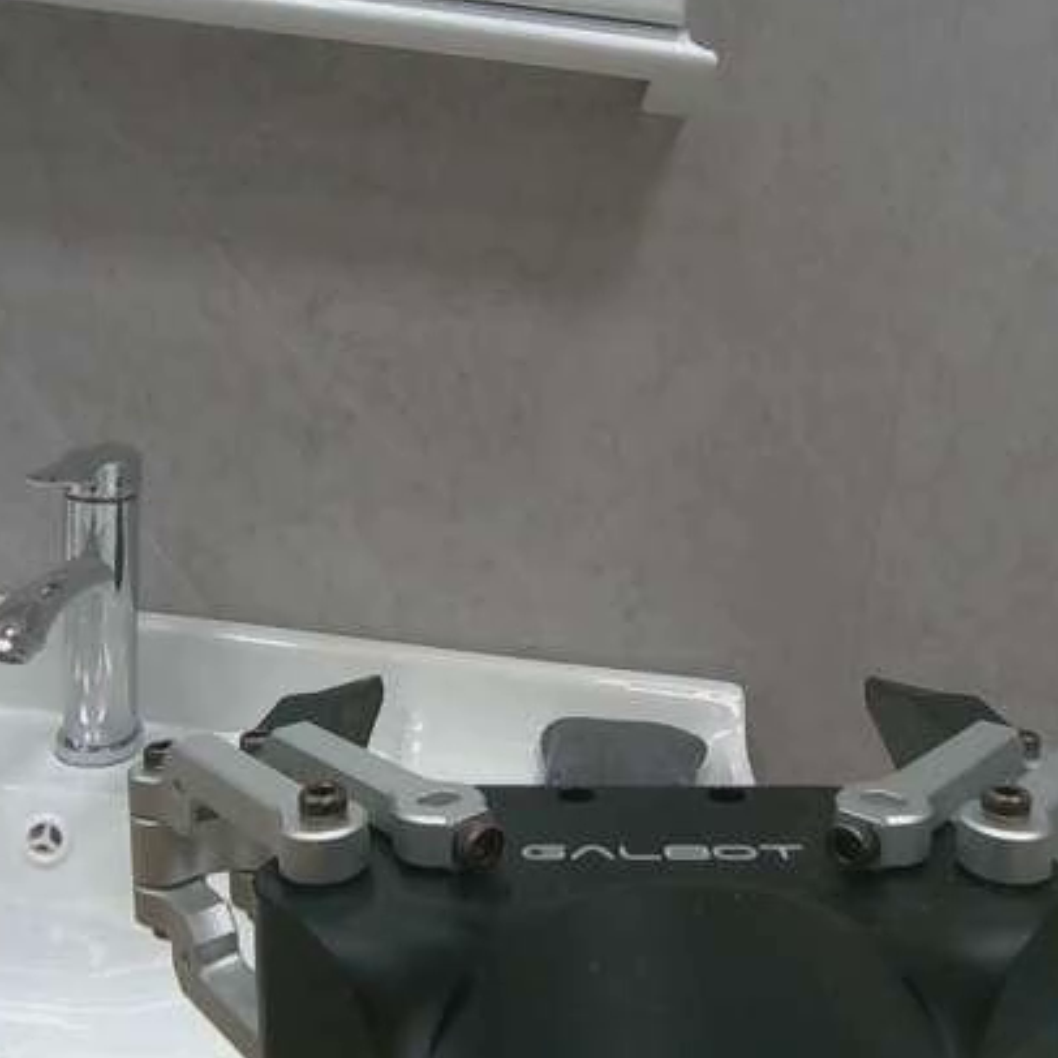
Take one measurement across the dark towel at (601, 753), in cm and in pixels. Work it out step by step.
Real span ≈ 10.0 cm
Opposite edges: (540, 753), (707, 753)
Span in the image = 707 - 540 = 167 px
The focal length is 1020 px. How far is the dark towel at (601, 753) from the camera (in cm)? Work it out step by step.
Distance = focal length * real span / span in the image = 1020 * 10.0 / 167 = 61.1 cm
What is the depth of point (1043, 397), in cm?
65.0
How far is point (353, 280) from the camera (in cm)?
63.2
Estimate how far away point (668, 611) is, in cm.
67.4
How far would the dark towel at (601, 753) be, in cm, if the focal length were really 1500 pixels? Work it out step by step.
Distance = focal length * real span / span in the image = 1500 * 10.0 / 167 = 89.8 cm
